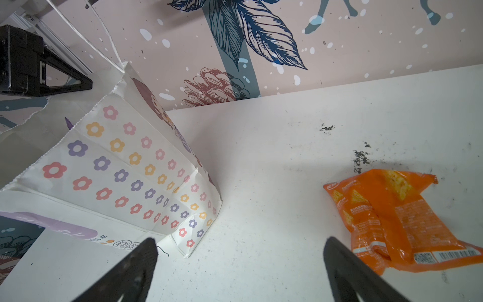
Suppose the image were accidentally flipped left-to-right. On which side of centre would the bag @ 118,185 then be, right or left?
right

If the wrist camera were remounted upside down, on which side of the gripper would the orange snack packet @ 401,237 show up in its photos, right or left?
left

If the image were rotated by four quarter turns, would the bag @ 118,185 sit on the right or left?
left

